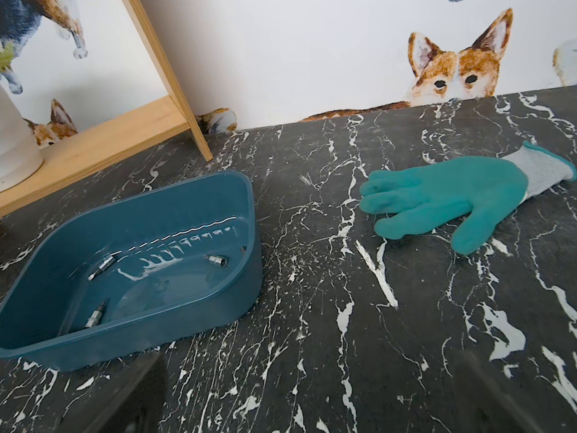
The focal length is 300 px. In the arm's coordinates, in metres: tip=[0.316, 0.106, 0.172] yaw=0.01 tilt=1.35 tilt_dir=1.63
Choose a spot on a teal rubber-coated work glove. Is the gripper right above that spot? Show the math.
Teal rubber-coated work glove: pixel (476, 185)
Where the gripper would land: below the image
Error right in the image ≈ 0.149 m
Error up in the image ≈ 0.219 m
Image right, in the arm's axes = (cos(yaw), sin(yaw)) = (cos(0.01), sin(0.01)) = (1.000, 0.010)
Image up, in the arm's axes = (-sin(yaw), cos(yaw)) = (-0.010, 1.000)
Move = error right · image right + error up · image up = 0.149 · (1.000, 0.010) + 0.219 · (-0.010, 1.000) = (0.147, 0.220) m
Target = tip + move = (0.316, 0.106) + (0.147, 0.220) = (0.463, 0.326) m
Length of the move = √(0.147² + 0.220²) = 0.265 m
Lined up (within 0.02 m)? 0.265 ≥ 0.02, so no
